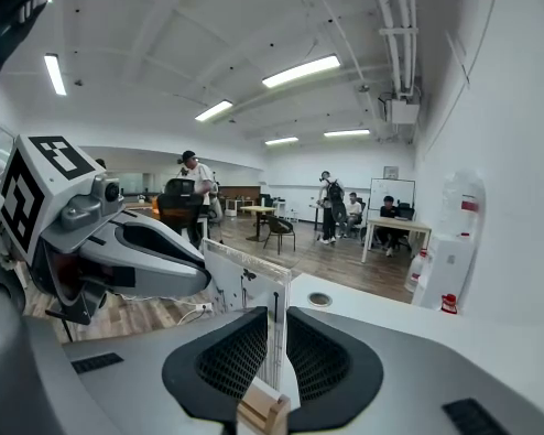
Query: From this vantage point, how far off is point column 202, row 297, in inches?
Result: 57.4 in
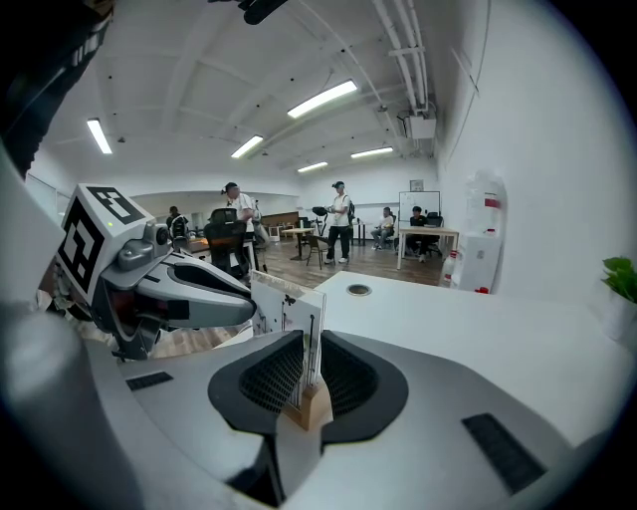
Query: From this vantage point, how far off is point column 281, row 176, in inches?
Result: 194.2 in
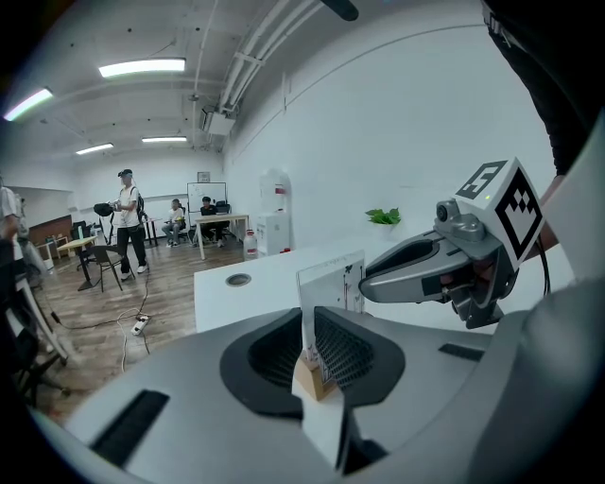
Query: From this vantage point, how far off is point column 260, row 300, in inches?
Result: 11.1 in
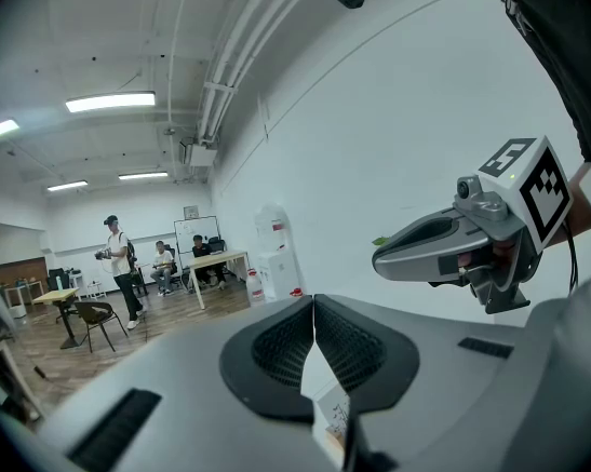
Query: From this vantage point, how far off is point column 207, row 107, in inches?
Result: 60.0 in
